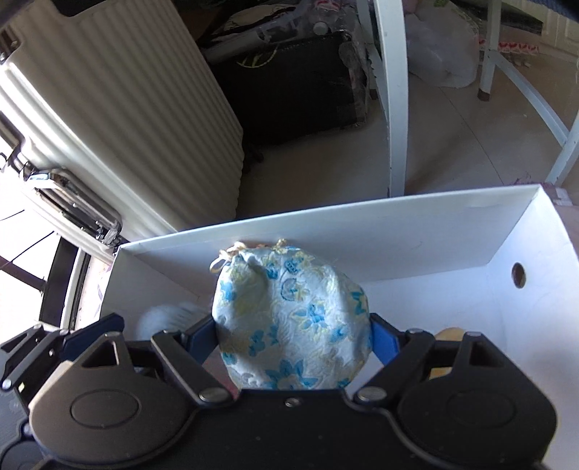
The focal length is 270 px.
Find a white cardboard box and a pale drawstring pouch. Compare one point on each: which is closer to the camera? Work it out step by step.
White cardboard box: at (362, 231), depth ≈ 15.8 cm
Pale drawstring pouch: at (289, 310), depth ≈ 12.0 cm
Comparison: 12.0 < 15.8
Closer to the camera: pale drawstring pouch
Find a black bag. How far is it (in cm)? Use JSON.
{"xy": [289, 90], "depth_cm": 47.0}
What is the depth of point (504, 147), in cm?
44.7
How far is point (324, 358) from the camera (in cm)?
11.2
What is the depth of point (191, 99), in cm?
34.6
